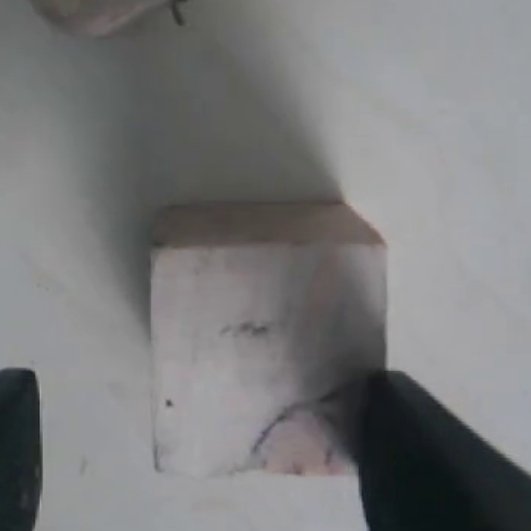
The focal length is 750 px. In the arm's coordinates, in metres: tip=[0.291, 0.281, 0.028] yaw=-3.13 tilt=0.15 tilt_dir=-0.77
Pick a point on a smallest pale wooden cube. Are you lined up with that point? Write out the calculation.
Smallest pale wooden cube: pixel (267, 337)
Spot straight below the gripper: (196, 409)
Gap right in the picture: about 0.011 m
Gap up in the picture: about 0.013 m
Picture right, in the arm's axes = (cos(yaw), sin(yaw)) = (cos(-3.13), sin(-3.13)) = (-1.000, -0.012)
Picture up, in the arm's axes = (-sin(yaw), cos(yaw)) = (0.012, -1.000)
Move = gap right * picture right + gap up * picture up = 0.011 * (-1.000, -0.012) + 0.013 * (0.012, -1.000) = (-0.011, -0.013) m
Goal = tip + move = (0.291, 0.281) + (-0.011, -0.013) = (0.280, 0.268) m
Distance to move = sqrt((-0.011)^2 + (-0.013)^2) = 0.017 m
Lined up (within 0.02 m)? 0.017 < 0.02, so yes
